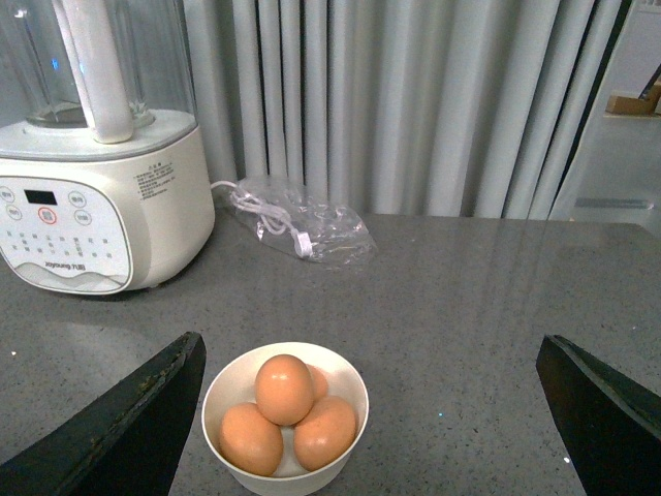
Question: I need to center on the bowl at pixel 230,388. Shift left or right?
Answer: Left, that's it.

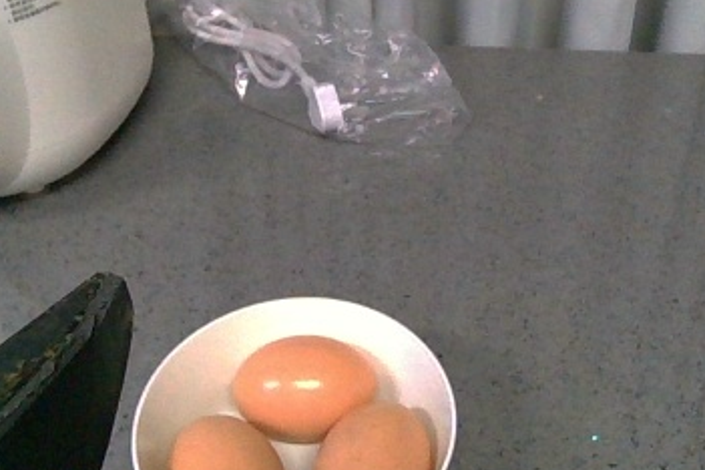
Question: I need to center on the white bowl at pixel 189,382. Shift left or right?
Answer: Left, that's it.

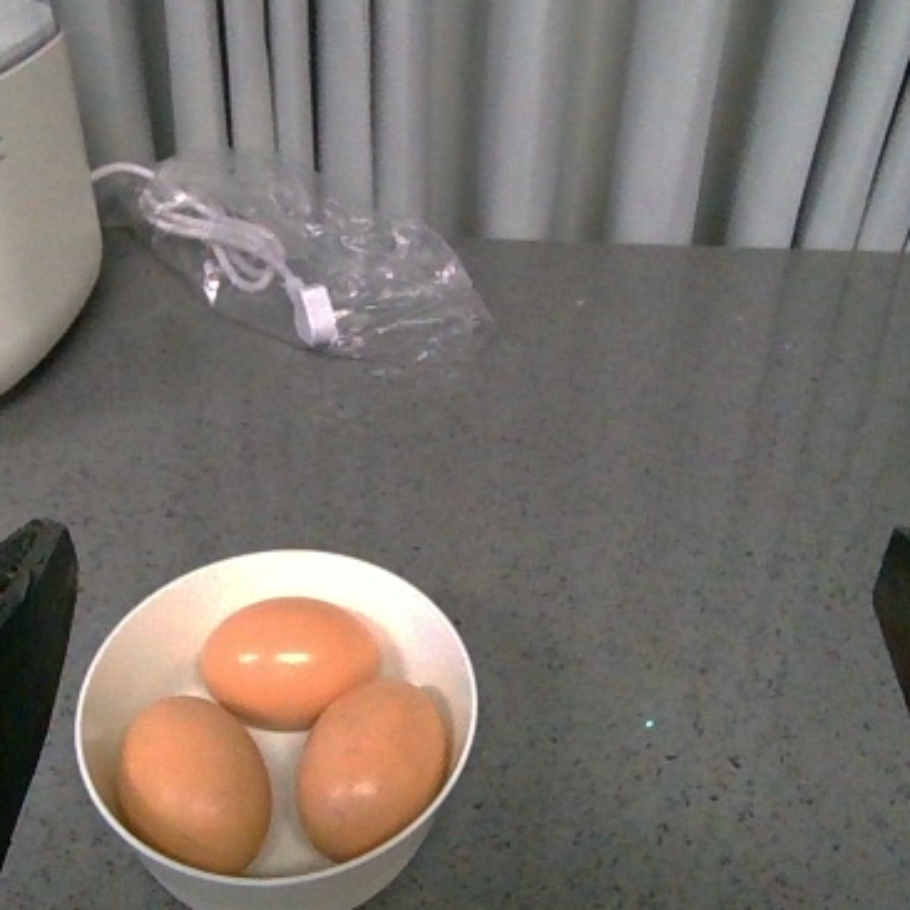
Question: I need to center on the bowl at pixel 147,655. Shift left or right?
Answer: Left, that's it.

